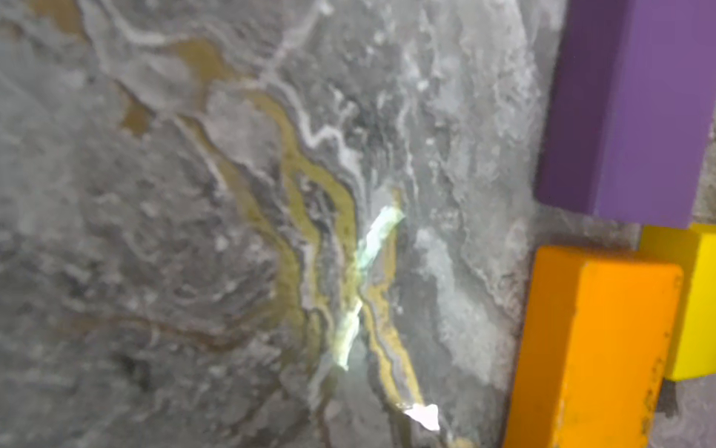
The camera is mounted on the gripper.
3D distance between the point at column 545, row 297 and the point at column 388, row 126 ... 0.041 meters
the point at column 201, row 195 observed depth ... 0.071 meters
depth reading for the point at column 545, row 297 ... 0.087 meters
3D dist the point at column 282, row 47 to the point at column 201, row 195 ... 0.021 meters
